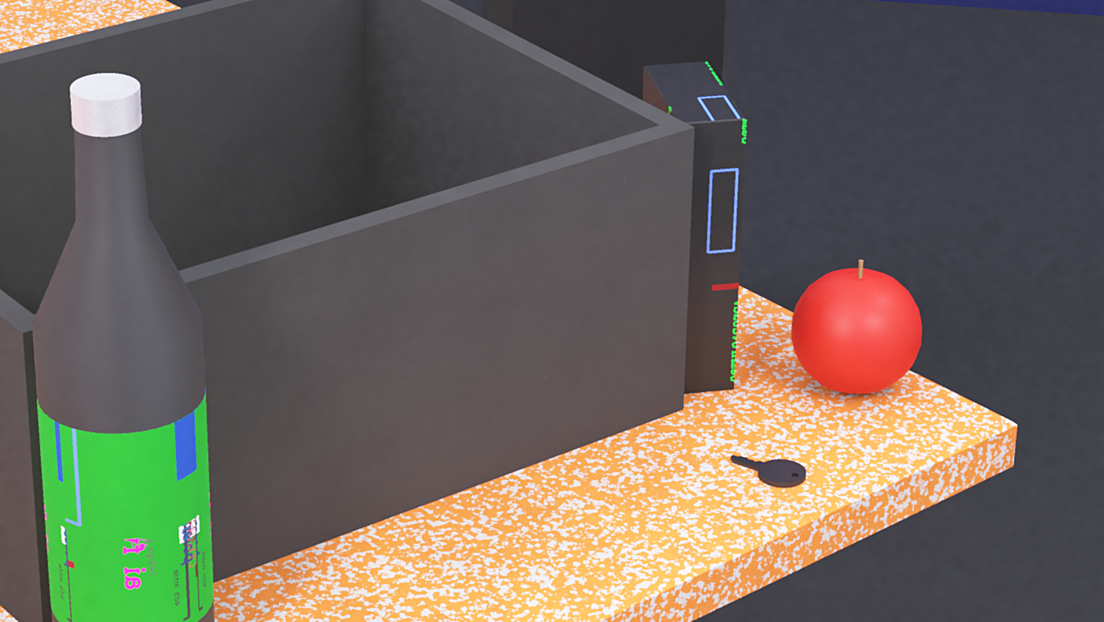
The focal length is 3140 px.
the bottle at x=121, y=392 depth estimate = 139cm
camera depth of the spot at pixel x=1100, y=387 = 335cm
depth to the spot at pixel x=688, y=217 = 168cm
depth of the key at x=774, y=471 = 167cm
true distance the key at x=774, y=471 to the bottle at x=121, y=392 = 42cm
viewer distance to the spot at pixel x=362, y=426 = 159cm
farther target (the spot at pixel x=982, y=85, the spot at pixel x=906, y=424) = The spot at pixel x=982, y=85
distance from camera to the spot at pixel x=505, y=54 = 176cm
